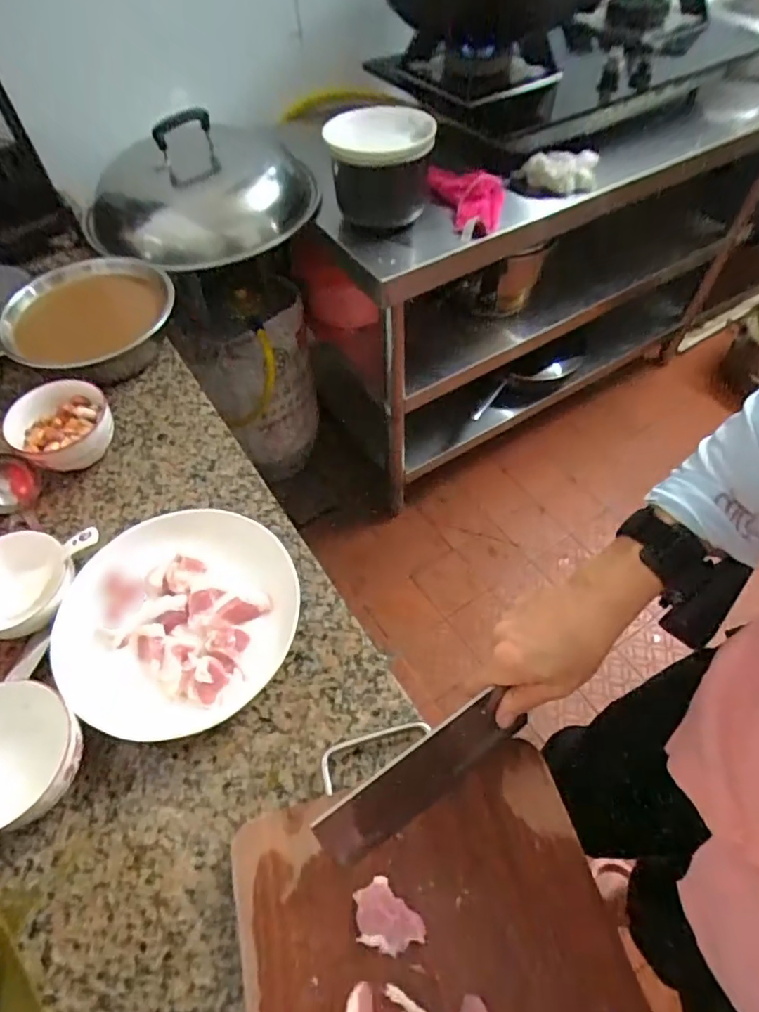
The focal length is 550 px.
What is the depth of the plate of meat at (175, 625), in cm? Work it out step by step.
Opposite edges: (52, 625), (298, 625)
Actual span ~ 24.0 cm
Span in the image = 298 - 52 = 246 px
Distance = focal length * actual span / span in the image = 550 * 24.0 / 246 = 53.7 cm
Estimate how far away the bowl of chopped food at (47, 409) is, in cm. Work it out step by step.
Opposite edges: (2, 425), (114, 425)
Actual span ~ 13.4 cm
Span in the image = 114 - 2 = 112 px
Distance = focal length * actual span / span in the image = 550 * 13.4 / 112 = 65.8 cm
